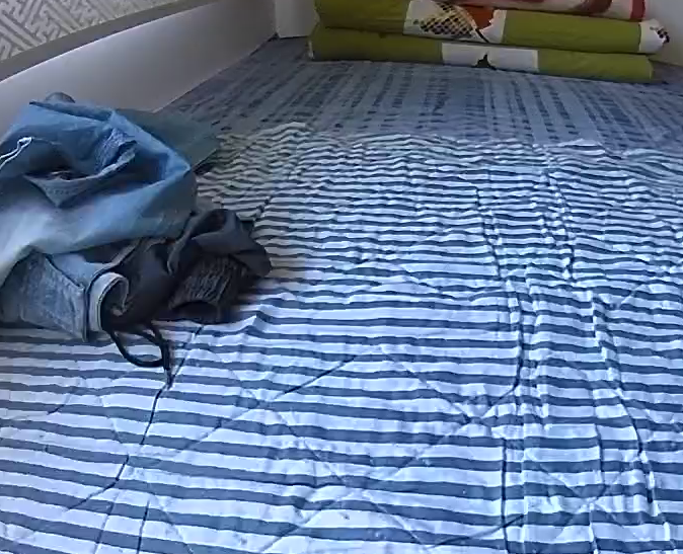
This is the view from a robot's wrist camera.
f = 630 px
Q: At what distance from the camera does the point at <6, 87> appear (cm)? Leave out the unit.
A: 80.3
Q: Distance from camera to the point at <310, 472>: does it exceed 66 cm? (Y/N)
A: N
Q: Depth estimate for the point at <533, 280>, please. Give it in cm. Leave out the unit.
A: 52.4
Q: I want to know how far the point at <510, 134> is from the camera. Give it in cm. Leave out the unit.
A: 91.6
Q: Is it the point at <17, 302> or the point at <366, 158> that's closer to the camera?
A: point at <17, 302>
Q: For this image, is the point at <631, 315> less than 20 cm away from the camera? (Y/N)
A: N
Q: How far do you reckon the point at <533, 280> is from the point at <510, 134> (cm)? Leave out the unit.
A: 46.0
